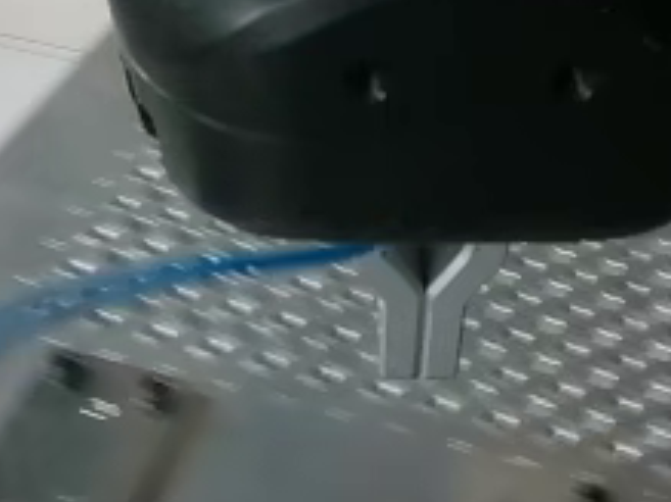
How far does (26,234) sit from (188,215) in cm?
6.1

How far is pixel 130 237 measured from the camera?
35.5cm

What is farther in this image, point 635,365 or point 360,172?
point 635,365

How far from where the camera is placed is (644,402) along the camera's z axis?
31.5 centimetres

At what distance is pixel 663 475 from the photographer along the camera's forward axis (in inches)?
11.55

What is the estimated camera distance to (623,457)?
29.7cm

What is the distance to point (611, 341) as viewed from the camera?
1.104 feet

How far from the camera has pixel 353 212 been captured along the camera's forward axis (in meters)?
0.09

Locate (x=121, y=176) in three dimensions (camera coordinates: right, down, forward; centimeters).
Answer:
(-8.7, -3.0, 38.2)

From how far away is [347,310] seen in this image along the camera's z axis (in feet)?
1.10

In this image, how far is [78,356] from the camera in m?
0.30

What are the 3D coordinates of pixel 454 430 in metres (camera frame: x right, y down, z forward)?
(0.039, 0.058, 0.300)

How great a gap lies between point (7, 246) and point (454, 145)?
291mm

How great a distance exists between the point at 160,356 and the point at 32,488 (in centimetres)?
6.3

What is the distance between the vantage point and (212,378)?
0.31 m

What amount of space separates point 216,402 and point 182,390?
0.01 m

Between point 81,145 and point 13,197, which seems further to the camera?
point 81,145

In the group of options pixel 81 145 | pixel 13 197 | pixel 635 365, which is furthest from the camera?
pixel 81 145

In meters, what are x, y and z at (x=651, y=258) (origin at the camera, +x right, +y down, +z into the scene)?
(0.126, 0.003, 0.373)

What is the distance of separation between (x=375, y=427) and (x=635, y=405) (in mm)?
91

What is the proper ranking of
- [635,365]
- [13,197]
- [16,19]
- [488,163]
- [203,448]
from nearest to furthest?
[488,163] → [203,448] → [635,365] → [13,197] → [16,19]

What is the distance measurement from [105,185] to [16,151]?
0.04 m
